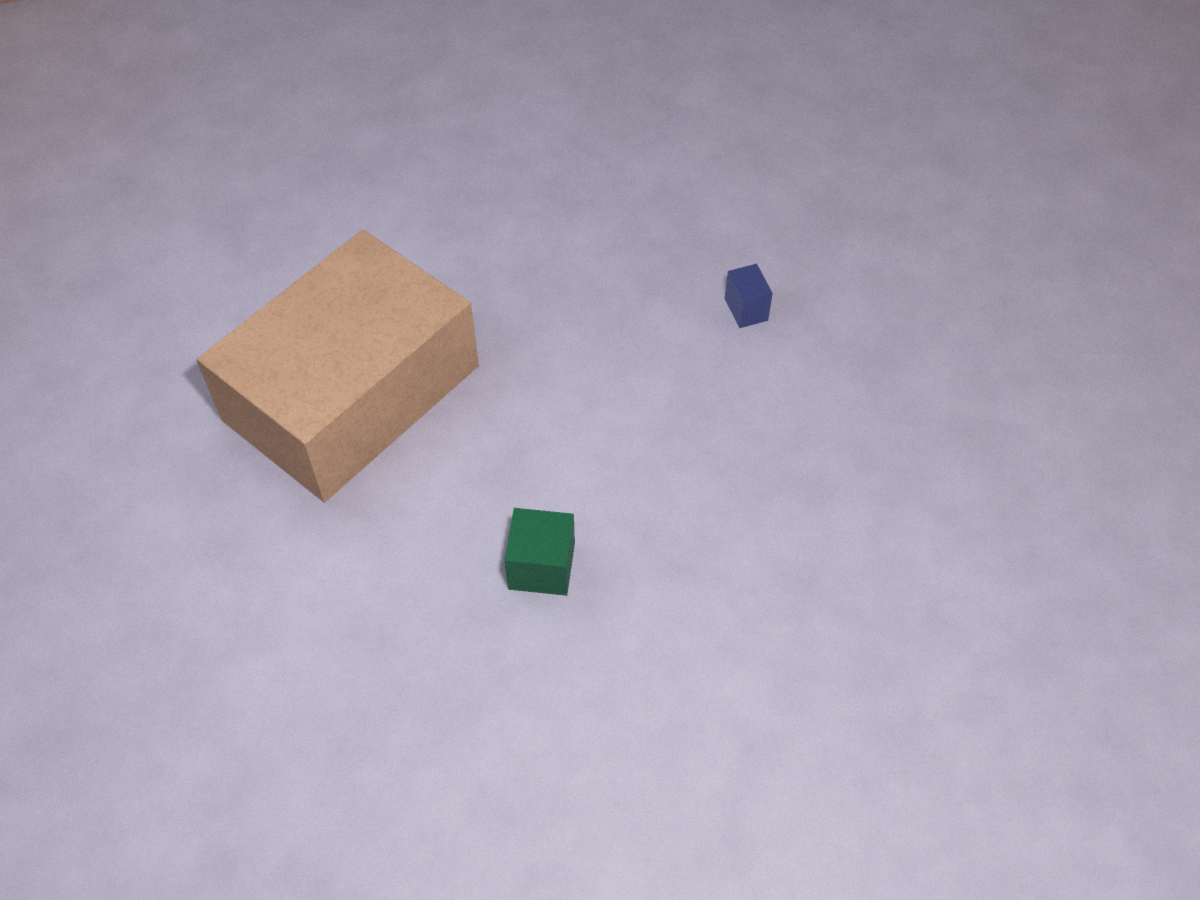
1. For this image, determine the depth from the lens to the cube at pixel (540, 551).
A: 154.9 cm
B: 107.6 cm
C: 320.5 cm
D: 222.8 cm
B
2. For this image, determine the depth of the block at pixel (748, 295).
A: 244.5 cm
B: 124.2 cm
B
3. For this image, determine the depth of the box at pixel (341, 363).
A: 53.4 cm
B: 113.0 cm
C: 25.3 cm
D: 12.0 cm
B
